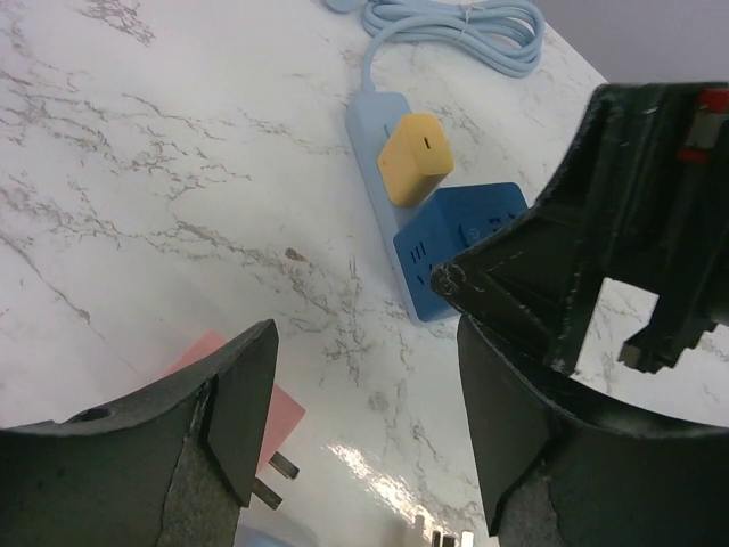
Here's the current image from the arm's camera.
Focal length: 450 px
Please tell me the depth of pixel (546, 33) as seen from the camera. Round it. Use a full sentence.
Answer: Relative to the camera, pixel (546, 33) sits at a depth of 47 cm.
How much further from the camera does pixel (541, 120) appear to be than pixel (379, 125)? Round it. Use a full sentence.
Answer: The depth of pixel (541, 120) exceeds that of pixel (379, 125) by 10 cm.
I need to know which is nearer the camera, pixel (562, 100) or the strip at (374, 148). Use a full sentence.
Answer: In the depth comparison of pixel (562, 100) and the strip at (374, 148), the closer one is the strip at (374, 148).
